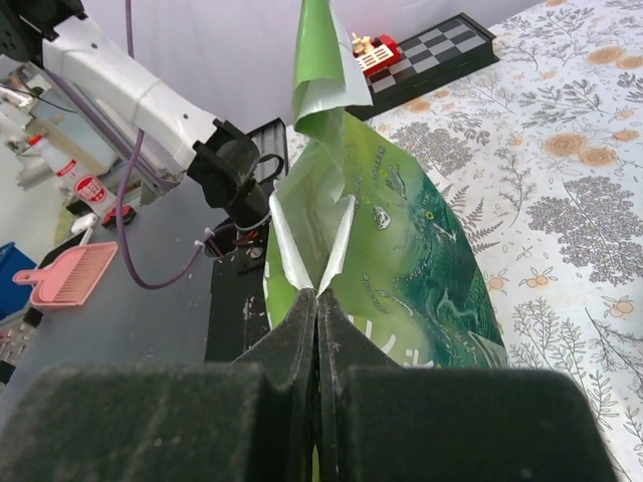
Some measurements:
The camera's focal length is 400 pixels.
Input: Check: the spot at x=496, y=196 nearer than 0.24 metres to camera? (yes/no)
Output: No.
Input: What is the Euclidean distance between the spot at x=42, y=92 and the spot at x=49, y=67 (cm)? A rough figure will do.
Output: 58 centimetres.
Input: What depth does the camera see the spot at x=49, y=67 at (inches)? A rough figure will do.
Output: 17 inches.
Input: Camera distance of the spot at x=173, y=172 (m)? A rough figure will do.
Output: 0.85 metres.
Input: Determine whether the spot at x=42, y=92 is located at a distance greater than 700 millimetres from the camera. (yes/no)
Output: Yes.
